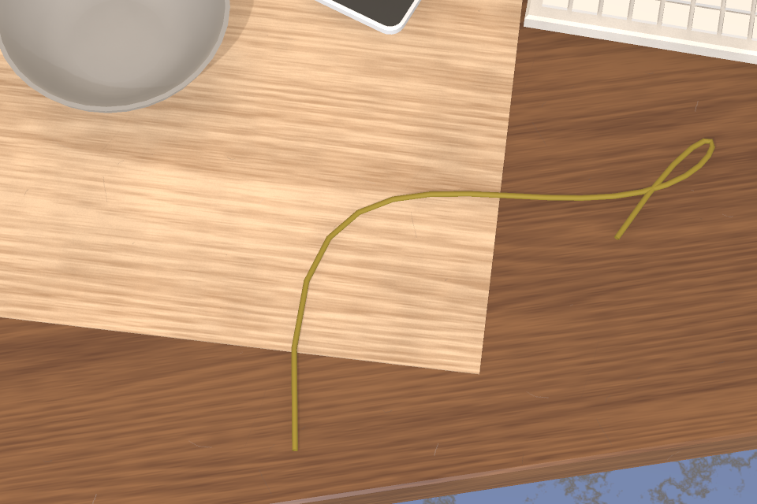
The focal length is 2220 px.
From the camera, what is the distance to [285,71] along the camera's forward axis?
1397 millimetres

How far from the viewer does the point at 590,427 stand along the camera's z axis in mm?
1298

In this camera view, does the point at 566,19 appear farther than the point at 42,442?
Yes

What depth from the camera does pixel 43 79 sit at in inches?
53.90

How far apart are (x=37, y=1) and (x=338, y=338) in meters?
0.293

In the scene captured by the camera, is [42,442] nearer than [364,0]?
Yes

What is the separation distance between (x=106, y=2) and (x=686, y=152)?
0.378 metres

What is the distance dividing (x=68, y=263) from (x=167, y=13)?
0.181 meters

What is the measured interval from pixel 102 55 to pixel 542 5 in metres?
0.279

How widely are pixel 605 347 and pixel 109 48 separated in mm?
365

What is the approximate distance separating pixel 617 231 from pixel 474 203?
0.292 feet

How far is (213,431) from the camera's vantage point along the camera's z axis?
1.295 metres

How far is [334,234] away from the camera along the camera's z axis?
1.346 meters

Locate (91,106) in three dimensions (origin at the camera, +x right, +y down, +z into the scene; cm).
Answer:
(-17.3, -8.8, 133.5)

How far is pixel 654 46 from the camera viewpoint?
140.3cm

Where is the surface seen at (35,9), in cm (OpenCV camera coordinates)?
(-21.5, -15.2, 139.6)

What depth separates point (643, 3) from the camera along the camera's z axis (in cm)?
140.2

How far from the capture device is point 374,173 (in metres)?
1.367

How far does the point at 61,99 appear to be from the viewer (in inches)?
52.65

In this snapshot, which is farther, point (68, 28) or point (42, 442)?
point (68, 28)

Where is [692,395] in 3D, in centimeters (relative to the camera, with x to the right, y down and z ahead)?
(18.5, 8.5, 130.7)
